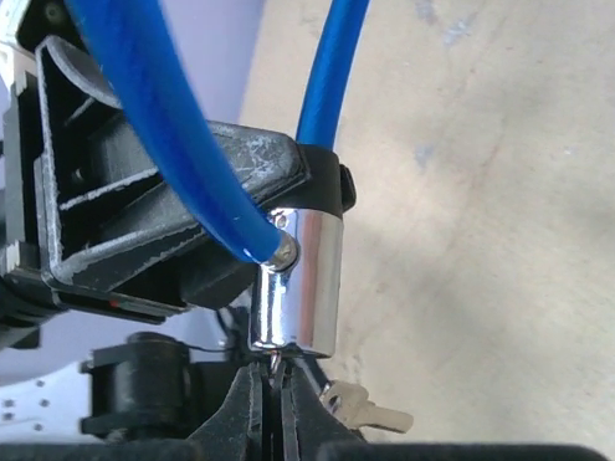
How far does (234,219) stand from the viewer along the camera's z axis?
10.8cm

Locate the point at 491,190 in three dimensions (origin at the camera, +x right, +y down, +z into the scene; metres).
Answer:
(0.090, -0.019, 0.272)

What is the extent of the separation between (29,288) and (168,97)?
0.157 metres

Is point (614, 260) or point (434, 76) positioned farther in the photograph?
point (434, 76)

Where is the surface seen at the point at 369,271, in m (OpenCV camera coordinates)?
(0.041, 0.027, 0.360)

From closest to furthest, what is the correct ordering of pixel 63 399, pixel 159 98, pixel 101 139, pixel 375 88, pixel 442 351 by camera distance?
pixel 159 98, pixel 101 139, pixel 442 351, pixel 375 88, pixel 63 399

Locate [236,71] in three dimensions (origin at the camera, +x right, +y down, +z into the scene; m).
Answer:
(-0.083, -0.183, 0.630)

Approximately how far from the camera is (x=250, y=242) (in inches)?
4.69

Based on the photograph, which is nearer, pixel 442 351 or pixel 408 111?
pixel 442 351

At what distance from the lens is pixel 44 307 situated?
0.699ft

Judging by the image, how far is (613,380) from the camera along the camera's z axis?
0.208 metres

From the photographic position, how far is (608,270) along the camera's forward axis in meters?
0.215

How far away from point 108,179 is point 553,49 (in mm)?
199

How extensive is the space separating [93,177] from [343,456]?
0.169 meters

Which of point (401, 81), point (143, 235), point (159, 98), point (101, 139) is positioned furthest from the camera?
point (401, 81)

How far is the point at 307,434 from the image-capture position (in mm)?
85

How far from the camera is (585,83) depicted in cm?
23.2

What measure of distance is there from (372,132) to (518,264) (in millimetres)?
155

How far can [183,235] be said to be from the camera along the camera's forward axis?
0.154 meters

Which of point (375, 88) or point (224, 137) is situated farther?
point (375, 88)

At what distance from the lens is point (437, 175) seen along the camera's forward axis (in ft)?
1.013

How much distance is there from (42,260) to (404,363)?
221 millimetres
